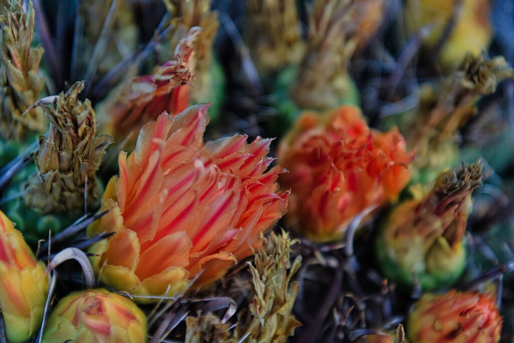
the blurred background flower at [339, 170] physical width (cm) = 3.7
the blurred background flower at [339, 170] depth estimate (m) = 0.203
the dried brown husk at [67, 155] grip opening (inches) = 0.6
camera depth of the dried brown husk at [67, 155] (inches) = 7.1
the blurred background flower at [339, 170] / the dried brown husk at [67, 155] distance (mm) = 68
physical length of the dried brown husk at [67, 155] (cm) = 3.0
